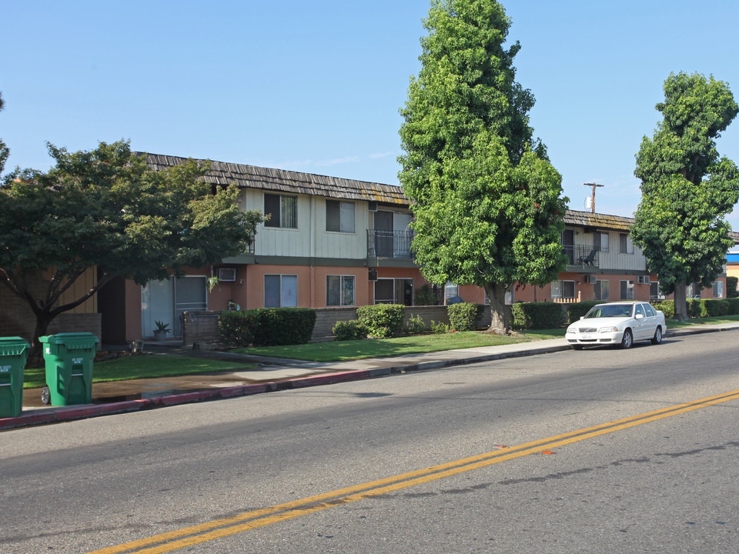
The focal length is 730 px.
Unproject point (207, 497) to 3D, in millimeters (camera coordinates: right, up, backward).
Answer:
(-1398, -1903, -6350)

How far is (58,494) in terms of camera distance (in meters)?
6.62

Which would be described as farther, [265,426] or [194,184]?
[194,184]

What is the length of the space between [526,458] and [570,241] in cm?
3416

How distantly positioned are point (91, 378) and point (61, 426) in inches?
72.4

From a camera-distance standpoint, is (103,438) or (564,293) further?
(564,293)

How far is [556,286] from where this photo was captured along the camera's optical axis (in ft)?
131

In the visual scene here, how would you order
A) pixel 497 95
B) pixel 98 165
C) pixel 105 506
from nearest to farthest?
pixel 105 506 < pixel 98 165 < pixel 497 95

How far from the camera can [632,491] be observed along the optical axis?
6304mm

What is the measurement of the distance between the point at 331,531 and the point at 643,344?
20.9 metres

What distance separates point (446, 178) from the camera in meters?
24.9

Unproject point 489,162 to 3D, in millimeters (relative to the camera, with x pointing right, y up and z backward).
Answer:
(3905, 3705, -23784)

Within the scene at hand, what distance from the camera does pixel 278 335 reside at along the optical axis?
22130mm

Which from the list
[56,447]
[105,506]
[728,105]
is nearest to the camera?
[105,506]

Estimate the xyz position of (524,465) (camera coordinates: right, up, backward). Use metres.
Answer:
(1.54, -1.87, -7.28)

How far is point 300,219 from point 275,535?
863 inches

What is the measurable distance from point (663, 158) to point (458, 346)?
63.5 feet

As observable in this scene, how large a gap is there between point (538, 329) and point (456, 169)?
29.3ft

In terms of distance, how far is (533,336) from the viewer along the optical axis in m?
26.4

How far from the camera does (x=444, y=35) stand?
82.6 feet

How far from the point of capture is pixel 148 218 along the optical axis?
1517 centimetres

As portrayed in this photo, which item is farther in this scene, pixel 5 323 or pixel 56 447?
pixel 5 323

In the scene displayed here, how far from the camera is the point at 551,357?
2026cm
